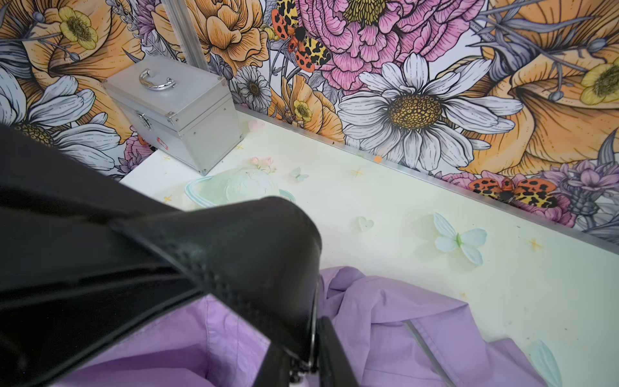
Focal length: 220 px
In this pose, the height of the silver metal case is 0.169 m.
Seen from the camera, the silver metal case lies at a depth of 0.440 m.
